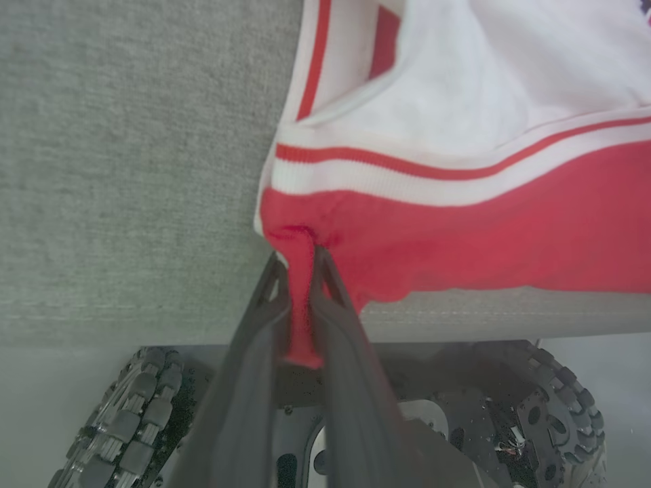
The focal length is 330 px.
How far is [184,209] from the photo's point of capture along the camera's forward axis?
0.095 meters

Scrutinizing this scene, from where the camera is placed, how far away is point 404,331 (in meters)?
0.163

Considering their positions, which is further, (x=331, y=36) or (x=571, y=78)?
(x=571, y=78)

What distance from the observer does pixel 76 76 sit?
0.254ft

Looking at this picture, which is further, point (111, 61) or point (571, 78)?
point (571, 78)

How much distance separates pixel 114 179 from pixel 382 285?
95 millimetres

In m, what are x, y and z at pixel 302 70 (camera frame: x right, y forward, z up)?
(-0.007, 0.094, 0.050)

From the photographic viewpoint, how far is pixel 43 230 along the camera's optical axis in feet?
0.266

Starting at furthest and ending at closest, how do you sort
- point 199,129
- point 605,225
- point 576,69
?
point 605,225 → point 576,69 → point 199,129

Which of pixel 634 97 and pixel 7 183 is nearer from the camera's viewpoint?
pixel 7 183

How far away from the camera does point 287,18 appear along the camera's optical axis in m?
0.092

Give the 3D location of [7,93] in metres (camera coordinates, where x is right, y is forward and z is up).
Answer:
(-0.076, 0.072, 0.036)

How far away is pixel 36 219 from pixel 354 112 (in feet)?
0.291

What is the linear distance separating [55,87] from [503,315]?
0.205 m

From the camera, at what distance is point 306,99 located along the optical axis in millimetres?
97

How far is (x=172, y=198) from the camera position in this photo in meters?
0.093

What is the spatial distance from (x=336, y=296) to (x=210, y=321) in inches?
2.10

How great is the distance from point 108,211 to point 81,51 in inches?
1.59

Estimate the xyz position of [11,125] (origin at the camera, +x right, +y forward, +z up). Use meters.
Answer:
(-0.076, 0.074, 0.029)

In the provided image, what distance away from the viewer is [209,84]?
0.089 metres

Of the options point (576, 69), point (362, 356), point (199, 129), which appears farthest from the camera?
point (576, 69)

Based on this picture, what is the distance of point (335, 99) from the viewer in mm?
99

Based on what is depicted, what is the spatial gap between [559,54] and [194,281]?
0.142 metres
